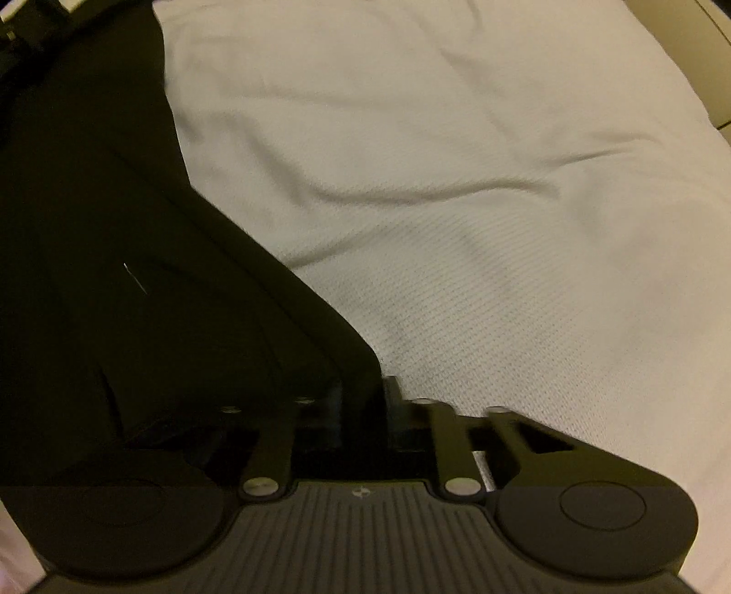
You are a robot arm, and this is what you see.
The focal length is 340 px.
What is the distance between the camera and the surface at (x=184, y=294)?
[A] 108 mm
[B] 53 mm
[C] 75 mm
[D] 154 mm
[D] 154 mm
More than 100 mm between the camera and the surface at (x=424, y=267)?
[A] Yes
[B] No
[A] Yes
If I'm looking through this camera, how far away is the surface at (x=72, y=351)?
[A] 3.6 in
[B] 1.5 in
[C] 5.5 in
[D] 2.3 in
[C] 5.5 in
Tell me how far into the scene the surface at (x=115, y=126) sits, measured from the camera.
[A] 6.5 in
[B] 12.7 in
[A] 6.5 in
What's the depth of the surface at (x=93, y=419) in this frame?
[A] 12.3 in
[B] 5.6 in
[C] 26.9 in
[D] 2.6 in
[B] 5.6 in
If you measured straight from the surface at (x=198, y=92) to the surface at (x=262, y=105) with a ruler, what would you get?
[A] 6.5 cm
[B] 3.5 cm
[A] 6.5 cm
